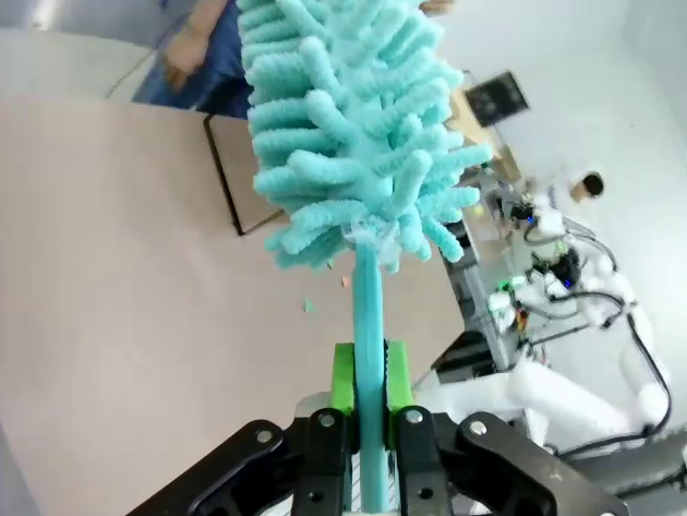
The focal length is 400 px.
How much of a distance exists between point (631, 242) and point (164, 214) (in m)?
3.664

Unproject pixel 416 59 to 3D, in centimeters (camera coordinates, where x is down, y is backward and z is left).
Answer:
(-6.1, -11.1, -2.2)

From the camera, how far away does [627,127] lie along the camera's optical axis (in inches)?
105.94

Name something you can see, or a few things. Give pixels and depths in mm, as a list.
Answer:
- duster (344, 129): 107 mm

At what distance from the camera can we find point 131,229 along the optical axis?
43.6 centimetres

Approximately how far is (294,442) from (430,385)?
1.124 meters

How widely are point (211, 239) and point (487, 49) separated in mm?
3045

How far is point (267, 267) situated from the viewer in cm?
60.9

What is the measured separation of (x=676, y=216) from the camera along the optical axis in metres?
2.559

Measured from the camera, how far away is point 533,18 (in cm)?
229.1

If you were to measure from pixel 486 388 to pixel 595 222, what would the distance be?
2833mm

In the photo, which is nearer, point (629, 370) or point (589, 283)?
point (629, 370)

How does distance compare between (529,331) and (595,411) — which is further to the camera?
(529,331)

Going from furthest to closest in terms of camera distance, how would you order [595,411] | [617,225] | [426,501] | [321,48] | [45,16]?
[617,225] → [45,16] → [595,411] → [321,48] → [426,501]

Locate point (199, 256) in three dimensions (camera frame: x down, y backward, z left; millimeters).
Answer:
(-2, -509, 195)

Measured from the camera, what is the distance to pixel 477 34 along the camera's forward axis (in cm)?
250.3

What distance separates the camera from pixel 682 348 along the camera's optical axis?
8.689ft

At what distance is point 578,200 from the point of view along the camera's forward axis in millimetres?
3019
